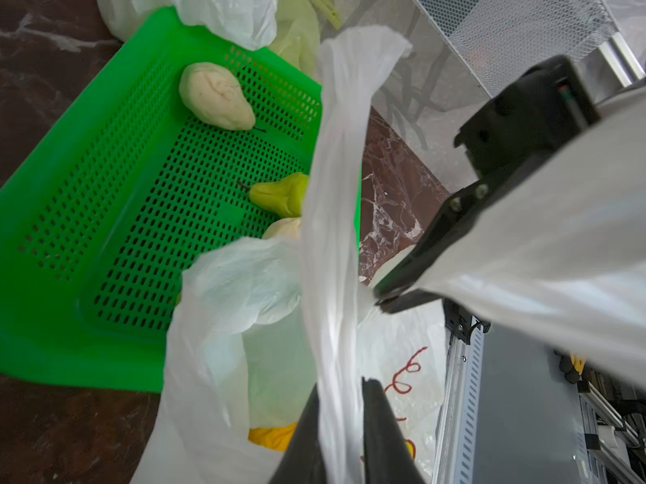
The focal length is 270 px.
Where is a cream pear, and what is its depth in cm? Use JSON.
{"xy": [216, 96], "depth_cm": 33.0}
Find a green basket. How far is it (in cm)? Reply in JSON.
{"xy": [68, 251], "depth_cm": 21.7}
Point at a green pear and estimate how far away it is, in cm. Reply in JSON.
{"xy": [284, 195], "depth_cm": 34.3}
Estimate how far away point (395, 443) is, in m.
0.066
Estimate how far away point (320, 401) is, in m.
0.077
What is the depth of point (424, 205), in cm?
62.7
